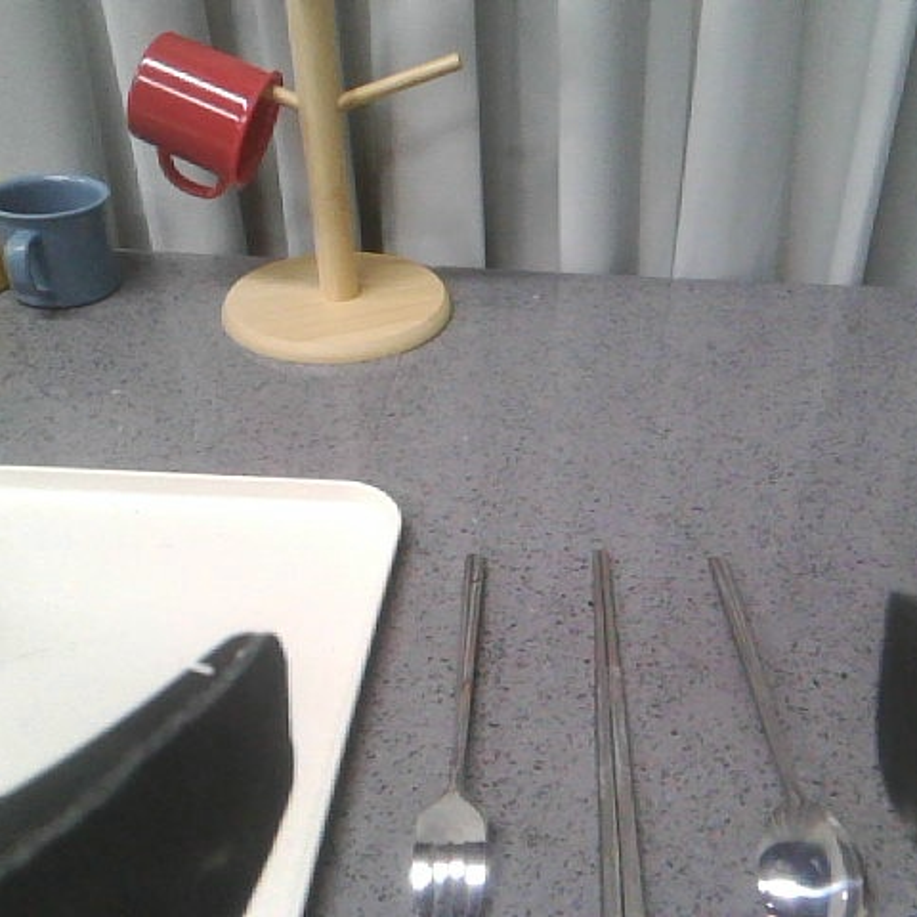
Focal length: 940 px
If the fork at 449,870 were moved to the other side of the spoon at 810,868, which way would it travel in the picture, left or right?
right
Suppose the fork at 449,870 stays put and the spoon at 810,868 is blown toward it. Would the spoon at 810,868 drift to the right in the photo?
no
